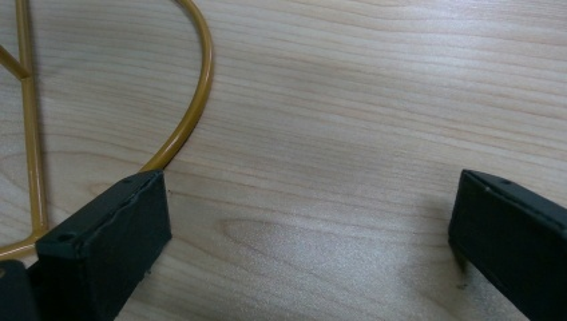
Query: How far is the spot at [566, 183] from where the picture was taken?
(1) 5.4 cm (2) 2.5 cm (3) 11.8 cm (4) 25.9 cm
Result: (3)
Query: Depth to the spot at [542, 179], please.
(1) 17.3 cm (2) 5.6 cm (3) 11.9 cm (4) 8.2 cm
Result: (3)
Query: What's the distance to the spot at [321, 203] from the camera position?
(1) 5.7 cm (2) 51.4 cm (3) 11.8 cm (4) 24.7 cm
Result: (3)
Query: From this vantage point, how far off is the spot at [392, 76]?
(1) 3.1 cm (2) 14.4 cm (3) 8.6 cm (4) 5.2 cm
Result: (2)
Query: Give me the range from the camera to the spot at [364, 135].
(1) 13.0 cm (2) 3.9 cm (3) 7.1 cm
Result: (1)
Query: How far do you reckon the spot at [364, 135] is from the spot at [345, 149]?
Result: 1.1 cm.
